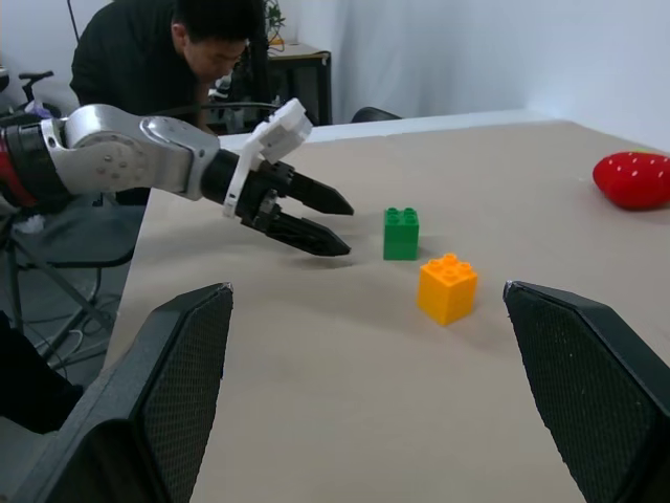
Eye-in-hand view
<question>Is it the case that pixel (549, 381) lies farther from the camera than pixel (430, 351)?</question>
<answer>No</answer>
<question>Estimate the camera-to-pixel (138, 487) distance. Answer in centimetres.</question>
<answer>6.0cm</answer>
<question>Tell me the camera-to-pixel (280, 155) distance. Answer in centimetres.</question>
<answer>34.6cm</answer>
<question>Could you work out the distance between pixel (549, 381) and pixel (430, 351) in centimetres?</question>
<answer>19.3cm</answer>
